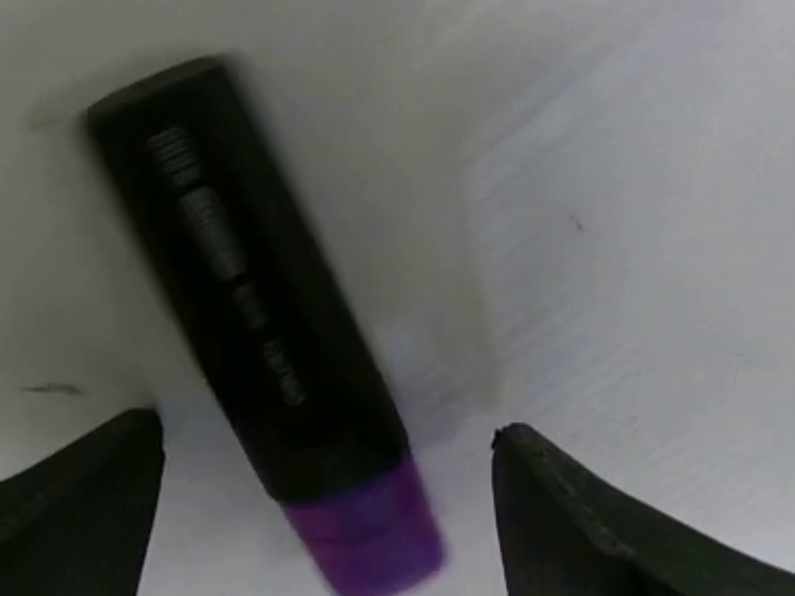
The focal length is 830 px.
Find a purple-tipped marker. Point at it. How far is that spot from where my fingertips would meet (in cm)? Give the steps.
Where the fingertips would meet: pixel (322, 436), depth ≈ 14.9 cm
Purple-tipped marker: pixel (268, 327), depth ≈ 12.1 cm
Ahead = object depth - fingertip depth = 12.1 - 14.9 = -2.8 cm
Right of the fingertips ≈ -0.7 cm
Down from the fingertips ≈ -1.9 cm
Straight-line distance = √(ahead² + right² + down²) = √((-2.8)² + (-0.7)² + (-1.9)²) = 3.5 cm
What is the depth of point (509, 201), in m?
0.13
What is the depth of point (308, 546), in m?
0.14
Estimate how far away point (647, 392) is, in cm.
15.9
